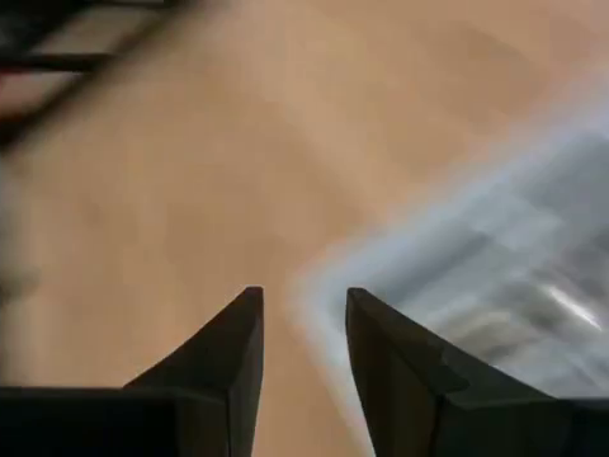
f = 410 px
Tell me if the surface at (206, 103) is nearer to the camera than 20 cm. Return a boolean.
False
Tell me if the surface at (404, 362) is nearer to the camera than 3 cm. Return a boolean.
False
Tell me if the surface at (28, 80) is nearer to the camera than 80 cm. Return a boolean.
True
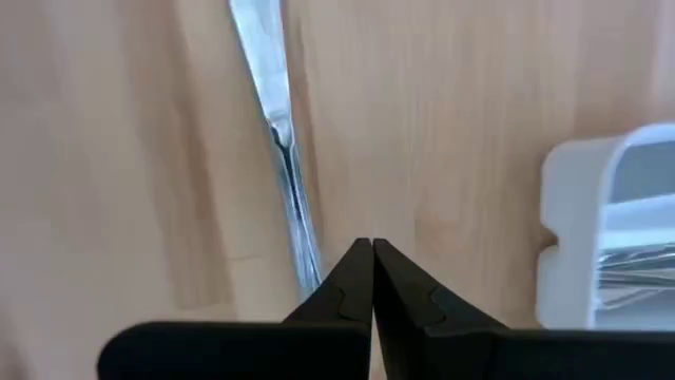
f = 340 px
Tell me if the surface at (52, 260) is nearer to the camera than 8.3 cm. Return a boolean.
False
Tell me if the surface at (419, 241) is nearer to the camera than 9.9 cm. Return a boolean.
False
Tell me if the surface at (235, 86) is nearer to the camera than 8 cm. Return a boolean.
False
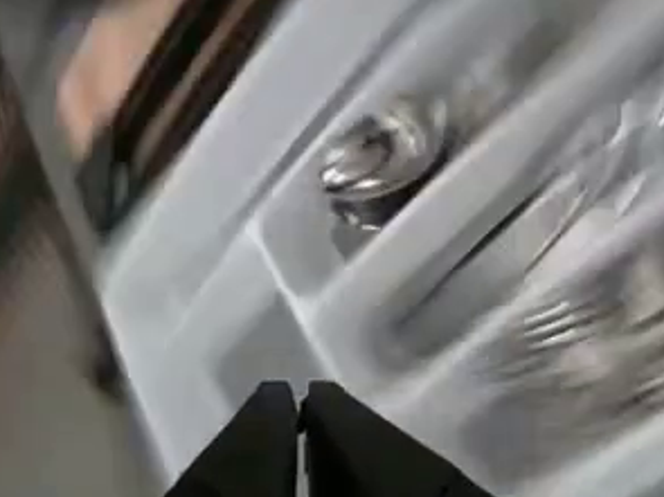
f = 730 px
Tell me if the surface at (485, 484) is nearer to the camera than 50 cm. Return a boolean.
True
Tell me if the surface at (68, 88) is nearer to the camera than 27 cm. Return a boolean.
False
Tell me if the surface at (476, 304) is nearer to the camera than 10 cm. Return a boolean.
False
